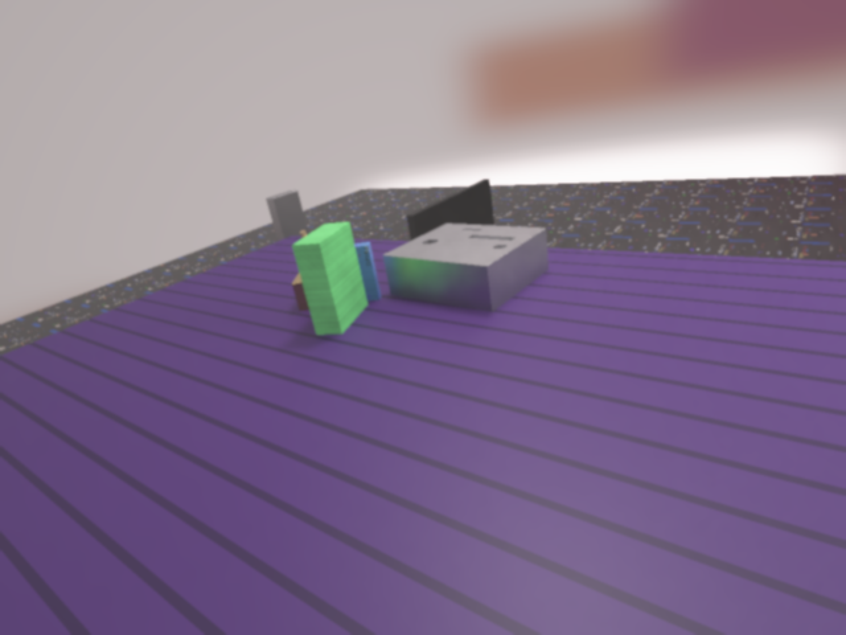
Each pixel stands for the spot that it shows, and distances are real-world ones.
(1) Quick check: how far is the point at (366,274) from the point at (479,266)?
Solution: 7.5in
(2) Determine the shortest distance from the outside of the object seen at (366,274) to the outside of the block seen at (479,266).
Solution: 0.6in
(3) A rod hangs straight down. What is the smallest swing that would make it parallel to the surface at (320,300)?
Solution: 0°
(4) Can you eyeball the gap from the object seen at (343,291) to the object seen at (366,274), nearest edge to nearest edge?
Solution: 0.5in
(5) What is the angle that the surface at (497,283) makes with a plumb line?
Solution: 0°
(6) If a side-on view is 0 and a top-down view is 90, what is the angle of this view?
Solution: 24°
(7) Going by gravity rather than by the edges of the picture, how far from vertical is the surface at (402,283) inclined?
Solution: 0°
